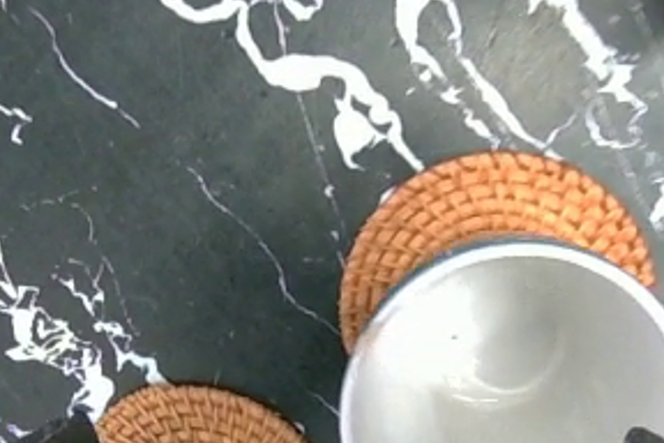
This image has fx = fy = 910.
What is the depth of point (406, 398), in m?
0.26
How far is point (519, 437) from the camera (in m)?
0.28
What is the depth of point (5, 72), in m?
0.31
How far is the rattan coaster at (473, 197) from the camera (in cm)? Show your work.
Physical size ≈ 9.4 cm
Edge pixels: (346, 266), (621, 206)
Apparent size = √((621 - 346)² + (266 - 206)²) = 281 px
Depth = focal length · physical size / apparent size = 910 · 9.4 / 281 = 30.4 cm
